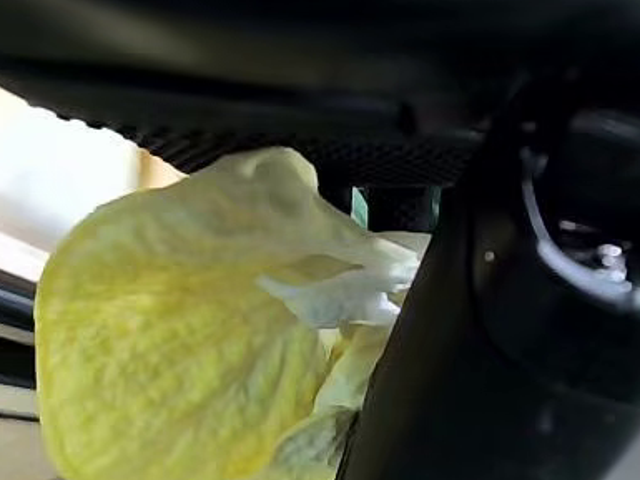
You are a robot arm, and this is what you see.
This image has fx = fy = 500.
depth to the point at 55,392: 3.7 inches
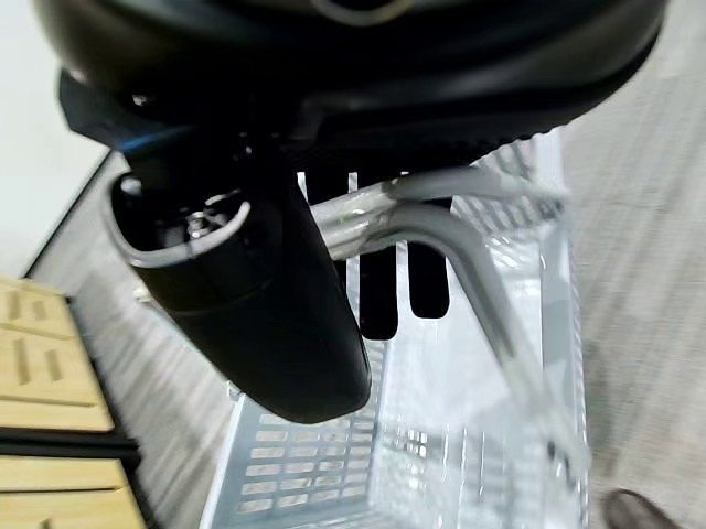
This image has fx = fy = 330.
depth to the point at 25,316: 51.5 inches
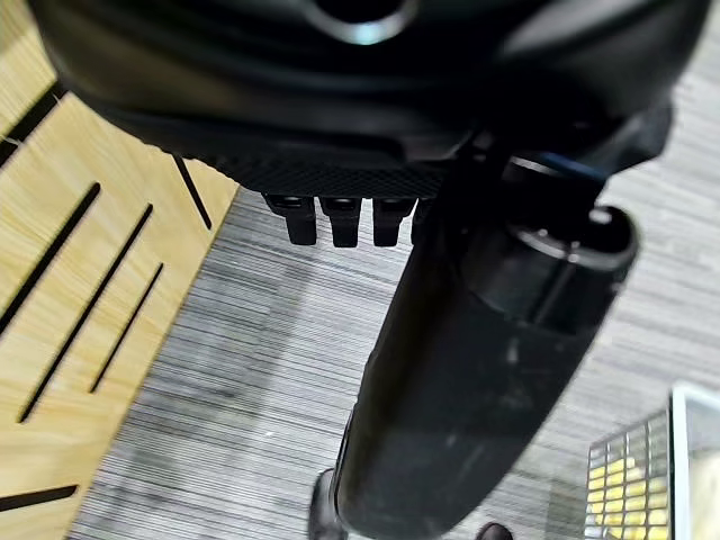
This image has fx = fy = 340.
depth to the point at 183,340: 25.7 inches
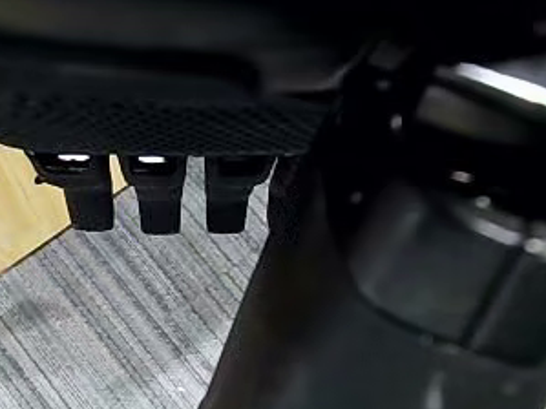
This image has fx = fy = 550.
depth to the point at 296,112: 2.6 inches
